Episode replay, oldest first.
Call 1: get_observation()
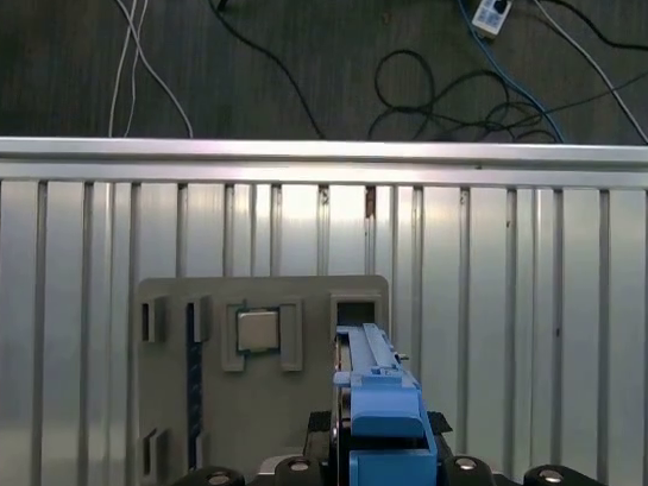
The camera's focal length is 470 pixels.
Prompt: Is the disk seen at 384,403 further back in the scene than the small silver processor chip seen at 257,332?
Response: Nope

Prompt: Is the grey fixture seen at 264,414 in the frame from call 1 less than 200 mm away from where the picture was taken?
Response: Nope

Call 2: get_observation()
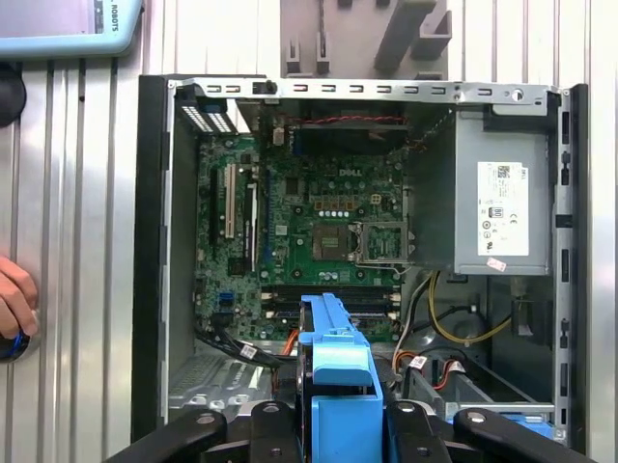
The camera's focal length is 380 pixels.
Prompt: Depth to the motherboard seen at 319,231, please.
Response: ~453 mm

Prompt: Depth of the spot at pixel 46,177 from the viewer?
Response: ~479 mm

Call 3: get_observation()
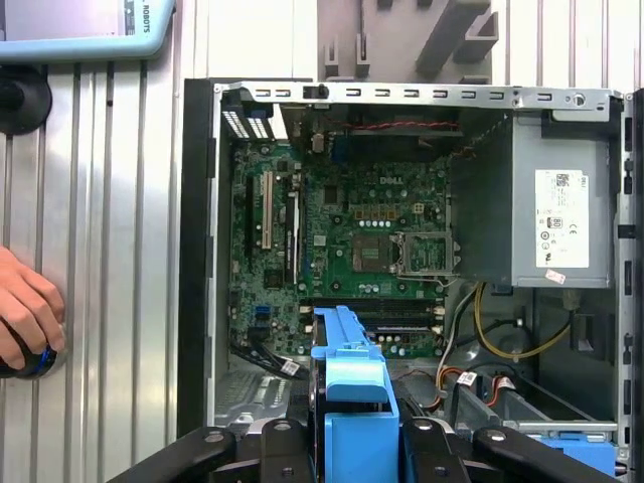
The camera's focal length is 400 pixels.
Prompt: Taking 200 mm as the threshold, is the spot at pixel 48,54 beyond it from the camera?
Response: Yep

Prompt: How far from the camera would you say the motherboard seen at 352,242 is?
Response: ~453 mm

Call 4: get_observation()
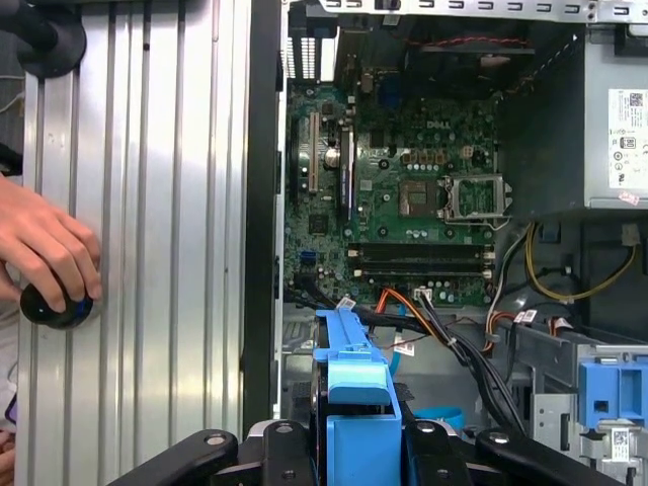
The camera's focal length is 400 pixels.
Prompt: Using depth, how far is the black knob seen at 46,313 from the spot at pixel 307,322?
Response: ~265 mm

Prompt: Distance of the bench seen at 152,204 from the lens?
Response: ~461 mm

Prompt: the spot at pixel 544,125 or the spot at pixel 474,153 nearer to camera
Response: The spot at pixel 544,125

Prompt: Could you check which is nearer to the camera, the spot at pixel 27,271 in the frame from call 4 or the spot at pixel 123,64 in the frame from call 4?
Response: The spot at pixel 27,271 in the frame from call 4

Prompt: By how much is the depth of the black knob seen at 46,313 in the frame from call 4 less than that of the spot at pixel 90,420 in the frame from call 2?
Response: 67 mm

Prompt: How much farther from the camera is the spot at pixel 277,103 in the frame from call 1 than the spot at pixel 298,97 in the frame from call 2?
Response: 963 mm

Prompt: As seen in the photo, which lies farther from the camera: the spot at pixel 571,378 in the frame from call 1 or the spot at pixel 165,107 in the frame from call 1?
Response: The spot at pixel 165,107 in the frame from call 1

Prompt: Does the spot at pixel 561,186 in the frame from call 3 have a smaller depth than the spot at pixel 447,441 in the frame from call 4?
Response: Nope

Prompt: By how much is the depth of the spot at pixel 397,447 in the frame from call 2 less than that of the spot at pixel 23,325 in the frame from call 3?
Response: 313 mm

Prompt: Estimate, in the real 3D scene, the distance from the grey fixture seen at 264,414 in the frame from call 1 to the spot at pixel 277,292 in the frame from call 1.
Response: ~101 mm

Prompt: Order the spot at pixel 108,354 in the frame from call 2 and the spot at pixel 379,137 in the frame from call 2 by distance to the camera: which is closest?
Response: The spot at pixel 379,137 in the frame from call 2

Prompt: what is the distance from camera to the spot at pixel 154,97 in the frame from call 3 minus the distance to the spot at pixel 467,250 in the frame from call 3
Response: ~67 mm

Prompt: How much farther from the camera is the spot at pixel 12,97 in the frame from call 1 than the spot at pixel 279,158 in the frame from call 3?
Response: 846 mm

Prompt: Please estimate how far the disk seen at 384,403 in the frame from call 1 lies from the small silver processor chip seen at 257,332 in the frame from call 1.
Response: ~270 mm

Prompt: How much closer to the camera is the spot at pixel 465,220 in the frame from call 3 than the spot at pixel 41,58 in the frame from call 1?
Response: 882 mm

